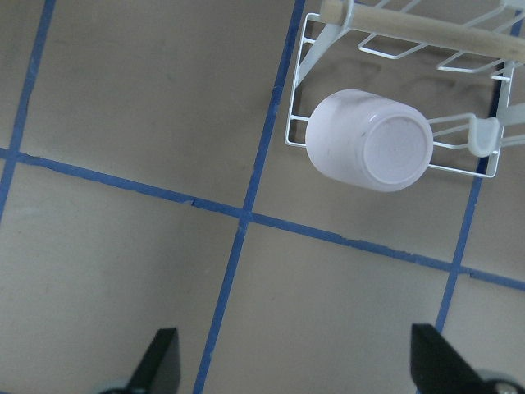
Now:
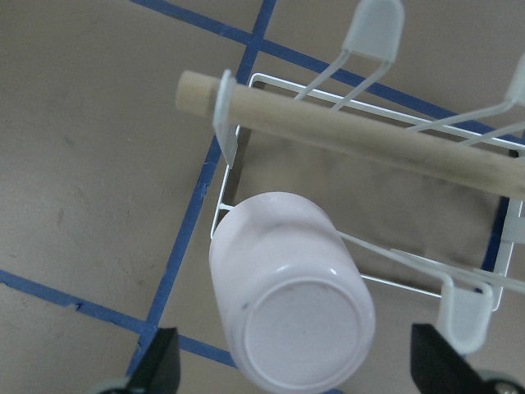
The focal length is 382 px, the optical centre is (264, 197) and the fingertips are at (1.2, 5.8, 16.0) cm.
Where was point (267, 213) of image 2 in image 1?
[353, 96]
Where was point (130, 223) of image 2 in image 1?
[223, 136]
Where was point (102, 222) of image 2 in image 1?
[202, 136]
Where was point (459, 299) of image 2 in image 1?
[480, 125]
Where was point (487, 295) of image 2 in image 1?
[495, 122]
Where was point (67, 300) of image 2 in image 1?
[183, 198]
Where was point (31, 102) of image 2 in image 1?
[138, 50]
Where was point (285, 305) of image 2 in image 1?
[385, 133]
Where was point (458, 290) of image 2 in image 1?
[479, 119]
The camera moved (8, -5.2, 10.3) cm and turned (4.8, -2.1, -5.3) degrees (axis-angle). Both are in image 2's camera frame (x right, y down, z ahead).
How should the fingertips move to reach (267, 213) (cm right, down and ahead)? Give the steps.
In image 1: (353, 96)
Lens distortion: small
With the camera's turn undone = (353, 96) rotated by (-4.8, 2.1, 5.3) degrees = (374, 138)
Shift in x = 374 - 267 = 107 px
Pixels from centre = 374 - 264 = 110 px
Depth = (focal length · move right - pixels from centre · move ahead) / shift = (382 · 8 - 110 · 10.3) / 107 = (3056 - 1133) / 107 = 1923 / 107 = 18.0 cm
Right of the camera = (x - centre x) · depth / focal length = (267 - 264) · 18.0 / 382 = 0.1 cm
Down from the camera = (y - centre y) · depth / focal length = (213 - 197) · 18.0 / 382 = 0.8 cm
Offset = (right, down, depth) - fingertips = (0.1, 0.8, 18.0) - (1.2, 5.8, 16.0) = (-1.1, -5.0, 2.0) cm
Between the fingers? no
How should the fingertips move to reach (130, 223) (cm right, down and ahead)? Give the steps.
In image 1: (223, 136)
Lens distortion: small
With the camera's turn undone = (223, 136) rotated by (-4.8, 2.1, 5.3) degrees = (242, 166)
Shift in x = 242 - 130 = 112 px
Pixels from centre = 242 - 264 = -22 px
Depth = (focal length · move right - pixels from centre · move ahead) / shift = (382 · 8 - (-22) · 10.3) / 112 = (3056 - (-226.6)) / 112 = 3282.6 / 112 = 29.3 cm
Right of the camera = (x - centre x) · depth / focal length = (130 - 264) · 29.3 / 382 = -10.3 cm
Down from the camera = (y - centre y) · depth / focal length = (223 - 197) · 29.3 / 382 = 2.0 cm
Offset = (right, down, depth) - fingertips = (-10.3, 2.0, 29.3) - (1.2, 5.8, 16.0) = (-11.5, -3.8, 13.3) cm
Between the fingers? no
